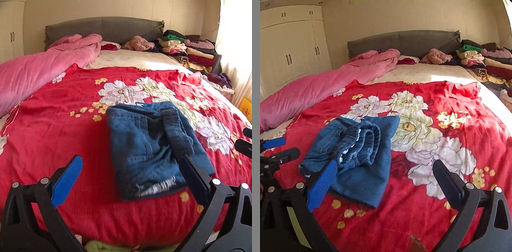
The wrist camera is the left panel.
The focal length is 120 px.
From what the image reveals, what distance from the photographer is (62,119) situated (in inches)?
11.16

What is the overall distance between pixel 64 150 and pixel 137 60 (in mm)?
945

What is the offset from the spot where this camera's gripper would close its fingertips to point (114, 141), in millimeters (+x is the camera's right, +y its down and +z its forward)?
(-22, -8, 55)

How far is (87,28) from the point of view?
142.2cm

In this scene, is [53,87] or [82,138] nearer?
[82,138]

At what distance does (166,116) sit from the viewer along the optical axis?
214 mm

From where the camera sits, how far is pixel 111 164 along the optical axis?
203 millimetres

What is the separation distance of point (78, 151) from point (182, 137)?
19.0cm

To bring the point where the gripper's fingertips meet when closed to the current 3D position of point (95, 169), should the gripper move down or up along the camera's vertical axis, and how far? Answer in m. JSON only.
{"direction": "down", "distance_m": 0.044}

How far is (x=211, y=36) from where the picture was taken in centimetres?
126.5

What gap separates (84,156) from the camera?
210mm

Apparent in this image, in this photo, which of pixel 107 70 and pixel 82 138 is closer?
pixel 82 138

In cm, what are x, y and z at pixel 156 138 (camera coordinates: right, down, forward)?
(5.1, 2.1, 19.2)

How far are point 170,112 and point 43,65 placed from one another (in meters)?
0.57

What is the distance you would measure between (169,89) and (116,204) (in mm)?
447

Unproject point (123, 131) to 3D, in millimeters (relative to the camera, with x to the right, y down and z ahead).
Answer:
(-5, 9, 195)

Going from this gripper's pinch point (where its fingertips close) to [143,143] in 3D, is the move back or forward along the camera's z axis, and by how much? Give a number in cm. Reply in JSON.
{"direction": "forward", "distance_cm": 4.6}

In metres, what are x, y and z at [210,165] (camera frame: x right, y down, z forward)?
(0.168, 0.080, 0.186)

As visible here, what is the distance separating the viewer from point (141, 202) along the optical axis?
0.521ft

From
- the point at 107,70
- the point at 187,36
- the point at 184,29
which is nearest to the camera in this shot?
the point at 107,70

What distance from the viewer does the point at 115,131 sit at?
0.644 ft

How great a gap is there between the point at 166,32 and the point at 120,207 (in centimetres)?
211.7

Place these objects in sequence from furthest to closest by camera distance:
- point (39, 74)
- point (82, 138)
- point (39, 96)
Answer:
point (39, 74) → point (39, 96) → point (82, 138)

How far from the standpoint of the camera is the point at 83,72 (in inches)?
21.74

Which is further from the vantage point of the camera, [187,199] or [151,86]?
[151,86]

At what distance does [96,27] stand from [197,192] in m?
2.24

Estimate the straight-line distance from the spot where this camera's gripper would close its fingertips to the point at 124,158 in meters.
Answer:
0.04
